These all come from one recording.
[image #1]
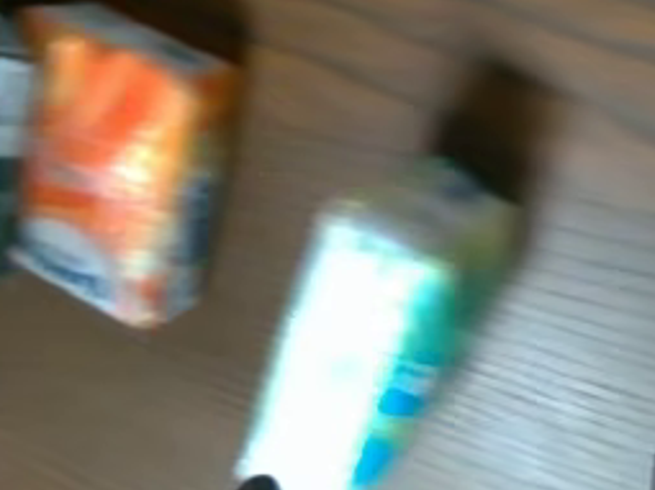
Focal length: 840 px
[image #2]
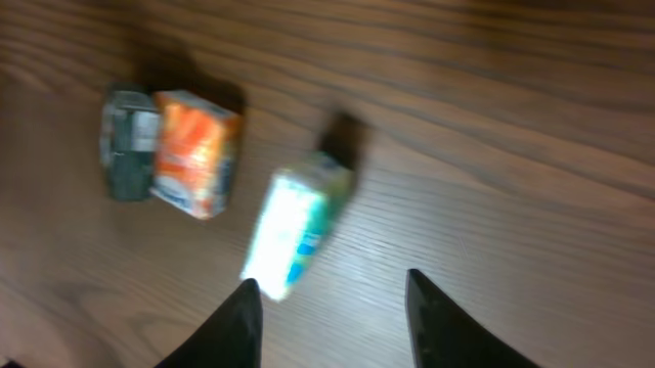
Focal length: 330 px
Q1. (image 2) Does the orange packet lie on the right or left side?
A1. Left.

